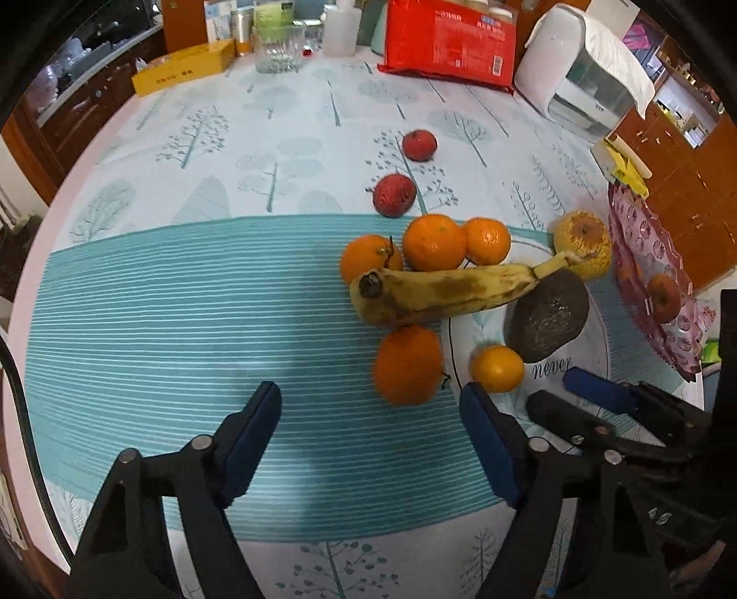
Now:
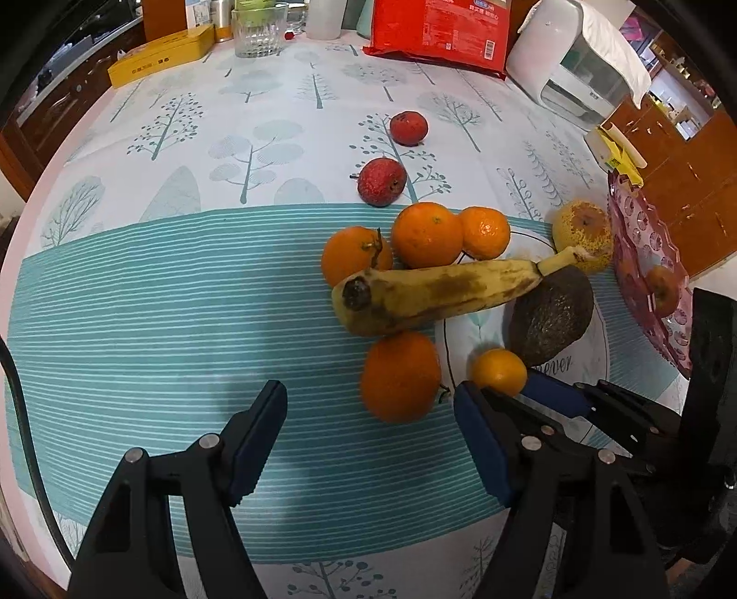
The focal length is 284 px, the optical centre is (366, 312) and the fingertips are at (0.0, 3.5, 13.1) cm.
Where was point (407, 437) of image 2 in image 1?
[415, 424]
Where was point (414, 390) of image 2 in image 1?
[421, 377]
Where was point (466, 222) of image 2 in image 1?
[469, 232]
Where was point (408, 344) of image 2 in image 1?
[416, 335]
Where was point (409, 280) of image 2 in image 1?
[417, 278]
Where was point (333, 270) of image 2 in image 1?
[350, 272]
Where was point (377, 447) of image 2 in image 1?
[387, 432]
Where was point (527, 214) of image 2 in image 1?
[530, 224]
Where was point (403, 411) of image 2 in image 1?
[411, 396]
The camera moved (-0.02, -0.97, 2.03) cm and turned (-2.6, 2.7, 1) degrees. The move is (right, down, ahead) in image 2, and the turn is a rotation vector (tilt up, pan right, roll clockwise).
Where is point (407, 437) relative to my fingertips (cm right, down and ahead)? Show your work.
Match in image 1: (415, 424)
Lens distortion: too large to triangulate
Depth by eye ≈ 14.9 cm
Right of the camera ≈ 2.3 cm
Down from the camera ≈ 7.1 cm
Offset = (right, down, depth) − fingertips = (2.3, 7.1, 14.9) − (0.0, 3.5, 13.1) = (2.3, 3.6, 1.8) cm
If I closed now, would that point be between the fingertips? no
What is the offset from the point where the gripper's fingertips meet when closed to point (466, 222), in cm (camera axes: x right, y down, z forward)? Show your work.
Match in image 1: (469, 232)
Lens distortion: too large to triangulate
Depth by eye ≈ 17.1 cm
Right of the camera ≈ 6.5 cm
Down from the camera ≈ -5.9 cm
Offset = (right, down, depth) − fingertips = (6.5, -5.9, 17.1) − (0.0, 3.5, 13.1) = (6.5, -9.4, 4.0) cm
If I closed now, would that point be between the fingertips? no
